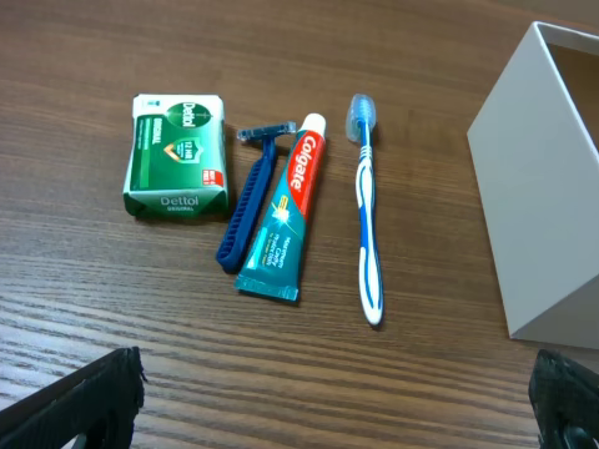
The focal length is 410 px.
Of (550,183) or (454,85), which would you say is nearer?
(550,183)

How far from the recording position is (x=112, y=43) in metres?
0.353

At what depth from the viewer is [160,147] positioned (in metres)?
0.250

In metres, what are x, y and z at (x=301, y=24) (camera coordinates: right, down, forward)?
(0.003, -0.205, 0.415)

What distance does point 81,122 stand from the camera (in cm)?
29.4

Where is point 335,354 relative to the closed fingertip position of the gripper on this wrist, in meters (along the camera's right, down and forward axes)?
(0.011, 0.036, 0.121)

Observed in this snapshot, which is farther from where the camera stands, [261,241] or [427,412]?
[261,241]

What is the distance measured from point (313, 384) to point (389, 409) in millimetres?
41

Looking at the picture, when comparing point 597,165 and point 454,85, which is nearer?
point 597,165

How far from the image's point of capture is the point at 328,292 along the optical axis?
23.7cm

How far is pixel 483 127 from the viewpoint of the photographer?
0.307 meters

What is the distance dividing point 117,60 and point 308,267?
238 mm

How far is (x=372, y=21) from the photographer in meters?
0.438

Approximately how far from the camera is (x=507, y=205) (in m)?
0.260

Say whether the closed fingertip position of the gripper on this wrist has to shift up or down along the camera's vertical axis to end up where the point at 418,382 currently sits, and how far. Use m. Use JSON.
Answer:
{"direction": "down", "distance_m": 0.051}

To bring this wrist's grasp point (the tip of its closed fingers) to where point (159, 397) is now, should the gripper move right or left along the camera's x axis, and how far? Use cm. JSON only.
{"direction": "left", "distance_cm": 7.4}

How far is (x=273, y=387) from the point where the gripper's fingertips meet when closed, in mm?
120

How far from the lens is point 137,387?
3.89 inches

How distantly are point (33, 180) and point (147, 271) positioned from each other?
9.7cm

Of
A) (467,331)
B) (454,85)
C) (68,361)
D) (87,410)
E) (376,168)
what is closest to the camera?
(87,410)

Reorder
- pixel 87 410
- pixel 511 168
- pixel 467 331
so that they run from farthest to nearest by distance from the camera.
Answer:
pixel 511 168
pixel 467 331
pixel 87 410

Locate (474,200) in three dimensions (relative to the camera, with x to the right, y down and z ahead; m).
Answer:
(0.133, -0.019, 0.296)

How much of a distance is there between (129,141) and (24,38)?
14.6 cm

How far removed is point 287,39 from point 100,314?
0.985 ft

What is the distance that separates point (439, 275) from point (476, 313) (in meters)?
0.032

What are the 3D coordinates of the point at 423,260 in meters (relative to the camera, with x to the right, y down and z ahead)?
(0.082, 0.023, 0.259)

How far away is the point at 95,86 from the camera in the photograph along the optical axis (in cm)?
31.8
